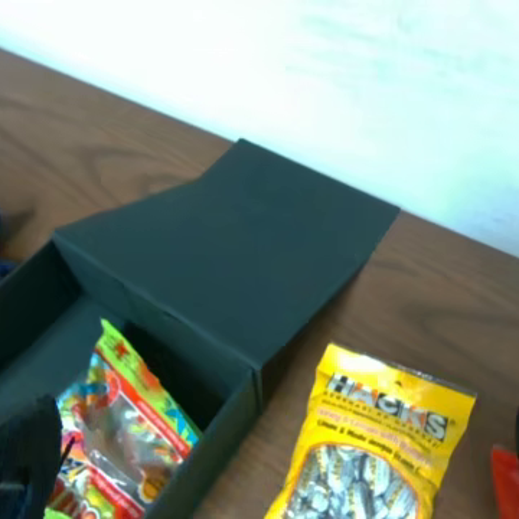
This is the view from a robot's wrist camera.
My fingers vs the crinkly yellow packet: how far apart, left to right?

right 7.3 cm

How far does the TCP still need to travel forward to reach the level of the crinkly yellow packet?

~18.0 cm

